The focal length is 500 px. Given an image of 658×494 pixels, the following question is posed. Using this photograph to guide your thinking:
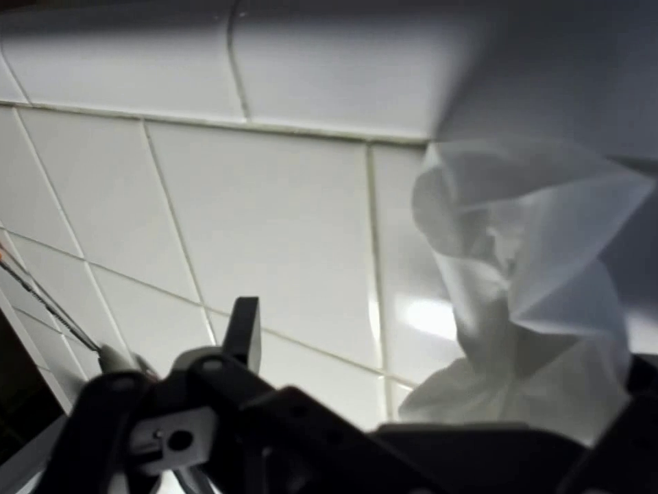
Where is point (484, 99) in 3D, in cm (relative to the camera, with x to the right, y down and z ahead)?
(3.9, -3.7, 13.0)

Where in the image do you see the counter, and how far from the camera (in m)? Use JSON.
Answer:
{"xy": [273, 219], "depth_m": 0.201}

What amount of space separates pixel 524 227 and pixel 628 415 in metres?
0.054

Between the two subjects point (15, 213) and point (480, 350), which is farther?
point (15, 213)

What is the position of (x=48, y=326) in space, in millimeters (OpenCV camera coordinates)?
(-264, 74, 459)

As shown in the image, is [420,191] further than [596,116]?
Yes

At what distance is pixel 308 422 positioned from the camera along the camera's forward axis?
0.088m

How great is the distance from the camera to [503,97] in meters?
0.127

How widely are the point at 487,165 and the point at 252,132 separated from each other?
8.6 centimetres

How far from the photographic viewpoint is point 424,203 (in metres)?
0.147

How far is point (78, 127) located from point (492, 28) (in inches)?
8.13

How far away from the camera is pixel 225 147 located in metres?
0.194

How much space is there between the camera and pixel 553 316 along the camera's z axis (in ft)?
0.437

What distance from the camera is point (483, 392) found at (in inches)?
6.09

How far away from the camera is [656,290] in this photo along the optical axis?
13.3cm

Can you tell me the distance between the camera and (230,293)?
0.249 metres

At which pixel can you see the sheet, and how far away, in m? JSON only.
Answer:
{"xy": [515, 291], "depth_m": 0.135}

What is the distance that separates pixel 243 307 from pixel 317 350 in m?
0.095

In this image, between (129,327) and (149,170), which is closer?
(149,170)
